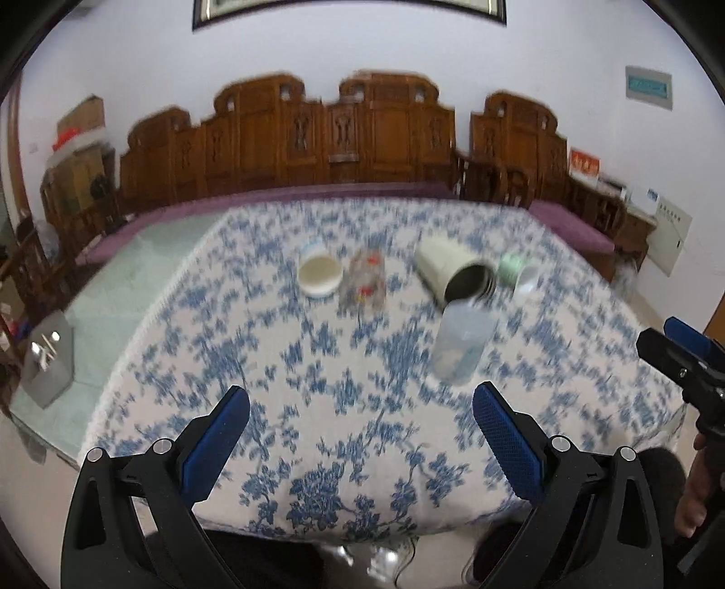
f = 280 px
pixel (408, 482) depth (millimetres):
217
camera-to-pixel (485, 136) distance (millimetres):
1236
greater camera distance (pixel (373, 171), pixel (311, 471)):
pixel (373, 171)
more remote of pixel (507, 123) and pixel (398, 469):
pixel (507, 123)
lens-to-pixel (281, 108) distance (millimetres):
1146
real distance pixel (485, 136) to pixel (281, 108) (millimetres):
1123
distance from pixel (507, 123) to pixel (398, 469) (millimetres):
1730
